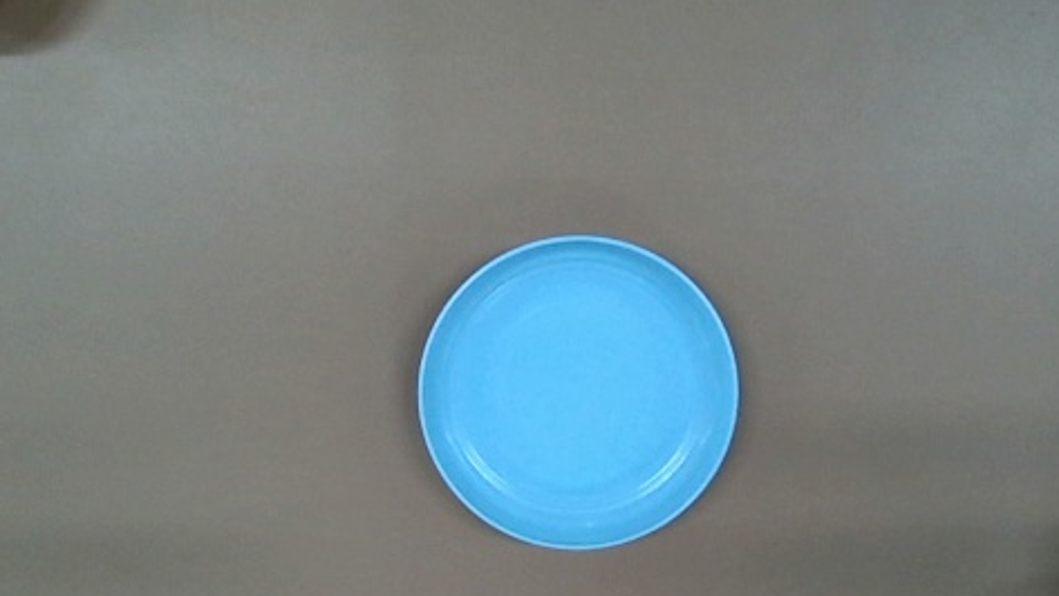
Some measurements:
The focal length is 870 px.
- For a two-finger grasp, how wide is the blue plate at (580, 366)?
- About 19.8 cm.
